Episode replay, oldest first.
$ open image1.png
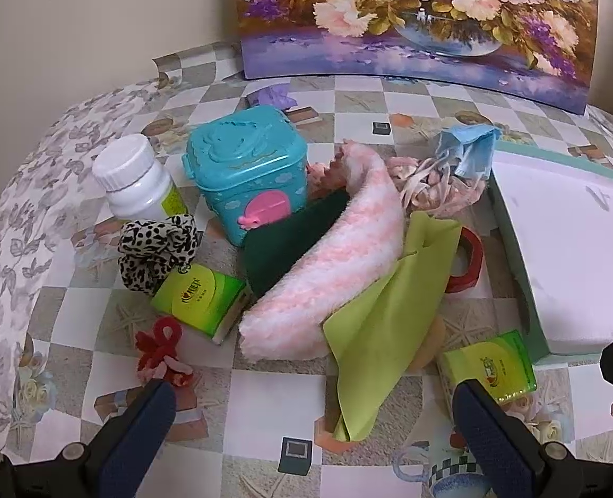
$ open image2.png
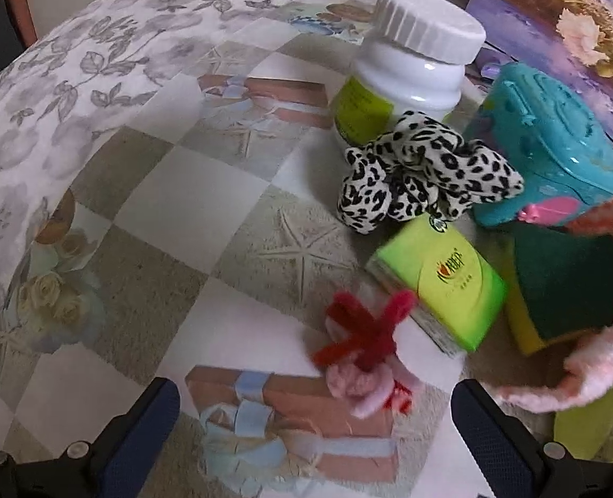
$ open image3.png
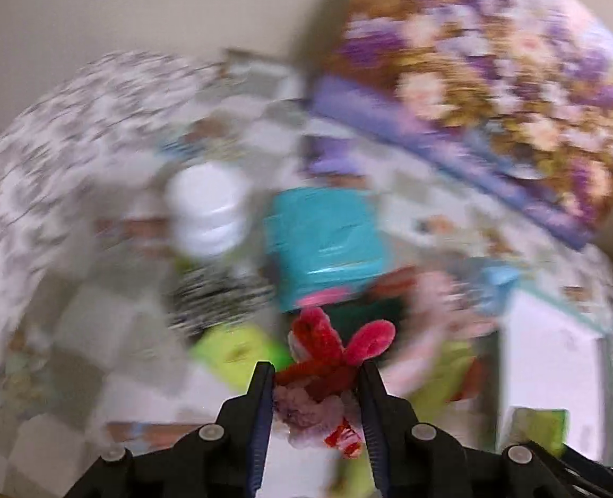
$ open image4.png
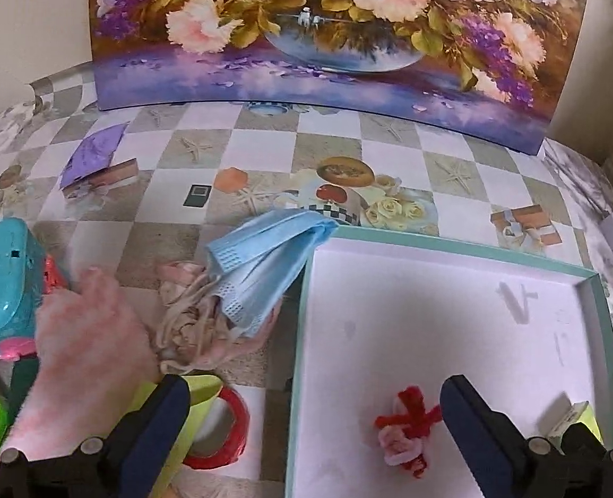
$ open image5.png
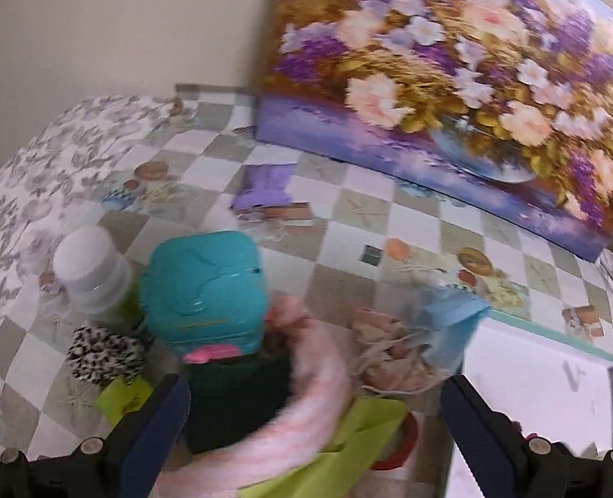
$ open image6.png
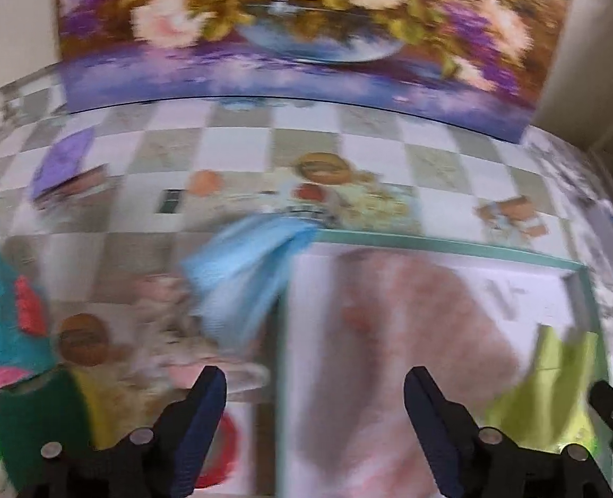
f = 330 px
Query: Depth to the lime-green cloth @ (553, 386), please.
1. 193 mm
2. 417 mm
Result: 1
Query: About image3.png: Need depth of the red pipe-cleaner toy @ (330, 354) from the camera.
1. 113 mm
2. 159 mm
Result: 1
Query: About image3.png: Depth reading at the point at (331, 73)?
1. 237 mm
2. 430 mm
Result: 2
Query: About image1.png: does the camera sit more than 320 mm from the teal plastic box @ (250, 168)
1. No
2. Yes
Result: 1
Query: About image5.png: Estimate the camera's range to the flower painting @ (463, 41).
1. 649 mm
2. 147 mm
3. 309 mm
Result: 3
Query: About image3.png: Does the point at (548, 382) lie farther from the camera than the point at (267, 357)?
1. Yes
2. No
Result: 1
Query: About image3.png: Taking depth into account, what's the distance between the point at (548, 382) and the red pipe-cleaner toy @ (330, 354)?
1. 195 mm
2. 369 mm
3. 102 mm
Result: 2
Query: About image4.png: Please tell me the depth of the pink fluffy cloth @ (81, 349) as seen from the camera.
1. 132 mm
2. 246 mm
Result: 1
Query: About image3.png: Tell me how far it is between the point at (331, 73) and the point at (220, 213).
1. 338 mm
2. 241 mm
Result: 1
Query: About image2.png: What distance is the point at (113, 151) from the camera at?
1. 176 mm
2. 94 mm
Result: 1
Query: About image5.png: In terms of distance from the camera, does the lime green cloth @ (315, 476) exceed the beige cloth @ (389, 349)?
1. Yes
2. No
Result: 2
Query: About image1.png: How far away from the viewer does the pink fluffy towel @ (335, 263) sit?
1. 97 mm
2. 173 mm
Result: 2
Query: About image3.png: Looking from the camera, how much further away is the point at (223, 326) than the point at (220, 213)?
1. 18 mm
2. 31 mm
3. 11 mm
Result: 2
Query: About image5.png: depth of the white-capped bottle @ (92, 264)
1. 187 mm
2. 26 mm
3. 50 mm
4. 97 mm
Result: 1
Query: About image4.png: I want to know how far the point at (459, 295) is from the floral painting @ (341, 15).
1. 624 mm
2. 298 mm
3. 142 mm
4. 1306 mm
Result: 2
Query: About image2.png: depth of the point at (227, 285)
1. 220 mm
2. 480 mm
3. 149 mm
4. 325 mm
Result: 3
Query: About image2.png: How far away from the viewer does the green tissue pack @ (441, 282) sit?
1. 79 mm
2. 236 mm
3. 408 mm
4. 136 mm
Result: 4
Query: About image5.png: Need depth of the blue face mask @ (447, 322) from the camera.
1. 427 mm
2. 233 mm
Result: 2
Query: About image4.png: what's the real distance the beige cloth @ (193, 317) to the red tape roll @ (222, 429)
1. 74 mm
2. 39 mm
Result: 1
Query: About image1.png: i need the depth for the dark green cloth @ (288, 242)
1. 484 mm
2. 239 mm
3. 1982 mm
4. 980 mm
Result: 2
